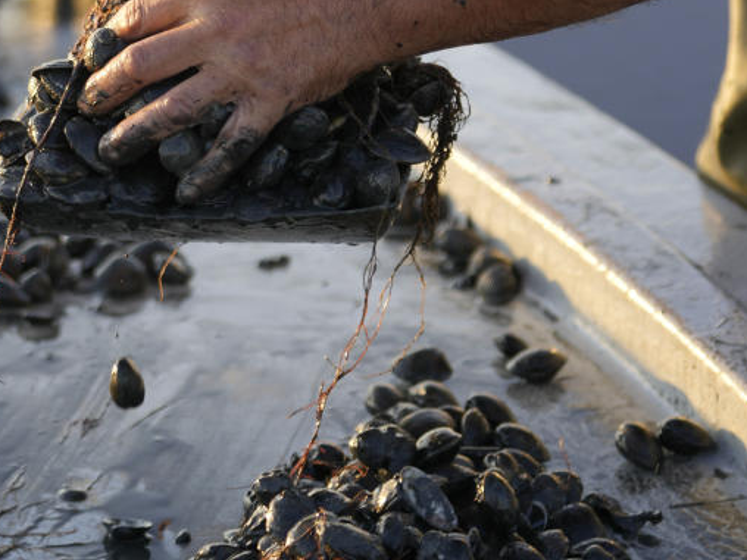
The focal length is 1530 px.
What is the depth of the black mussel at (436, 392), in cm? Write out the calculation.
Opposite edges: (408, 398), (458, 399)
Actual size ~ 8.2 cm
Size in the image = sqrt((458 - 408)**2 + (399 - 398)**2) = 50 px
Depth = focal length * actual size / size in the image = 1530 * 8.2 / 50 = 250.9 cm
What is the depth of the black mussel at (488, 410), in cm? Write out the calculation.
Opposite edges: (473, 395), (509, 422)
Actual size ~ 7.2 cm
Size in the image = sqrt((509 - 473)**2 + (422 - 395)**2) = 45 px
Depth = focal length * actual size / size in the image = 1530 * 7.2 / 45 = 244.8 cm
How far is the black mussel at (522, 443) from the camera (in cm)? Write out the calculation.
Opposite edges: (494, 433), (550, 455)
Actual size ~ 9.2 cm
Size in the image = sqrt((550 - 494)**2 + (455 - 433)**2) = 60 px
Depth = focal length * actual size / size in the image = 1530 * 9.2 / 60 = 234.6 cm
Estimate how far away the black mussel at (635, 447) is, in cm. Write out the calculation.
Opposite edges: (640, 423), (640, 470)
Actual size ~ 7.3 cm
Size in the image = 470 - 423 = 47 px
Depth = focal length * actual size / size in the image = 1530 * 7.3 / 47 = 237.6 cm
